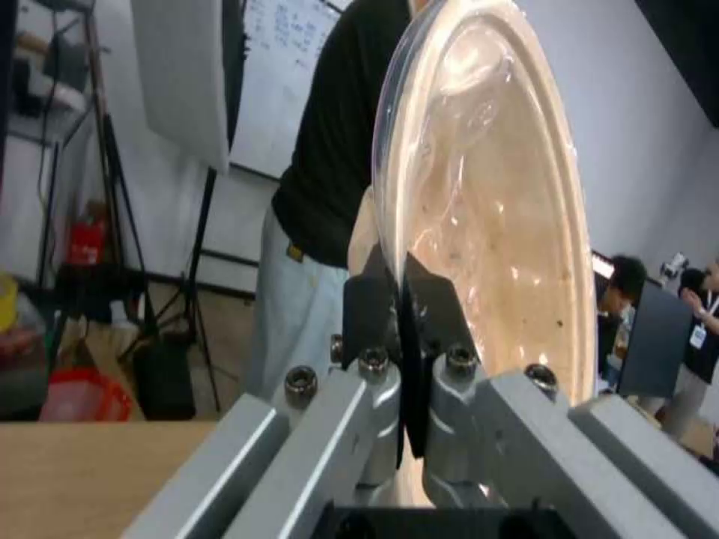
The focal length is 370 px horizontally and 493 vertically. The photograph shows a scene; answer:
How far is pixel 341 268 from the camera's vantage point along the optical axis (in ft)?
3.237

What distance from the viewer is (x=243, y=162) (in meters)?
2.426

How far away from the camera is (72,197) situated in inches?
70.94

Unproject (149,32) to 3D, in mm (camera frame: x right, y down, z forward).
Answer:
(-788, -679, 1377)

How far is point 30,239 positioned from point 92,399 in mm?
575

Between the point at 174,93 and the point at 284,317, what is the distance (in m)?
0.919

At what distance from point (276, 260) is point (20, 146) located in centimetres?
93.3

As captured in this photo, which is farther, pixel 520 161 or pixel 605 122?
pixel 605 122

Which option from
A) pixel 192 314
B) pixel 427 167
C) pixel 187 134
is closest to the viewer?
pixel 427 167

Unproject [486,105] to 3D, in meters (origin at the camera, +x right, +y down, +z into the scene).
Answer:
(0.060, -0.058, 0.169)

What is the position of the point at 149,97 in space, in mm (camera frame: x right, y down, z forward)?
(-878, -550, 1535)

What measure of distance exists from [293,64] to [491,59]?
243.5 centimetres

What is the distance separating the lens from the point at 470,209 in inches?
7.23

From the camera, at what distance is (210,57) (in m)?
1.285

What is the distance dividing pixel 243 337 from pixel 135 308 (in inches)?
25.82

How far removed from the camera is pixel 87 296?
1681mm

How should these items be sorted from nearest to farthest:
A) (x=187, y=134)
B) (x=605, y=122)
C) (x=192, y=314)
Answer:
(x=187, y=134) < (x=192, y=314) < (x=605, y=122)

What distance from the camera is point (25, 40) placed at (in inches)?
65.23

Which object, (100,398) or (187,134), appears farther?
(187,134)

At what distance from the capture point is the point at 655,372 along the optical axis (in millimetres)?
1335

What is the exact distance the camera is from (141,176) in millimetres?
2330

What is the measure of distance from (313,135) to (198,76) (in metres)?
0.694

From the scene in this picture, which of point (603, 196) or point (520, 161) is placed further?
point (603, 196)
